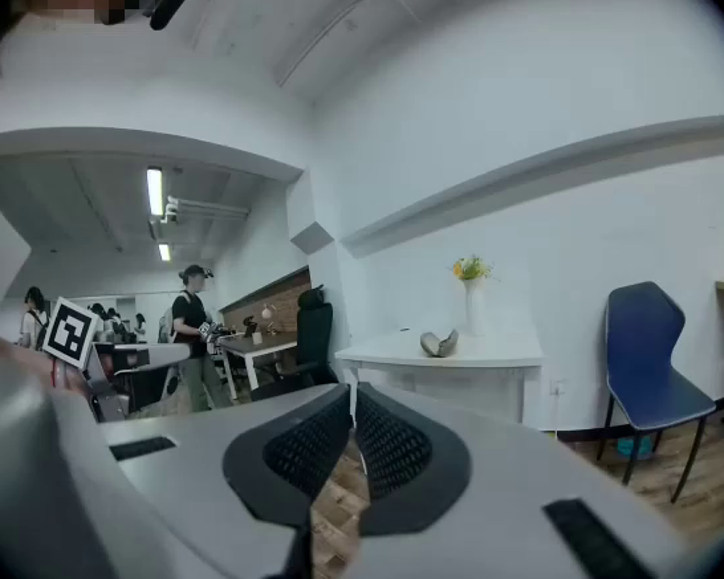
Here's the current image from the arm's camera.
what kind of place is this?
It's an indoor office-like room with white walls, desks and chairs.

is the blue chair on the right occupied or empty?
empty

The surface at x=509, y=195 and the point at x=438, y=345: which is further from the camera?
the surface at x=509, y=195

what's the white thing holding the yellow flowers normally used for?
It's a vase, used for holding and displaying flowers.

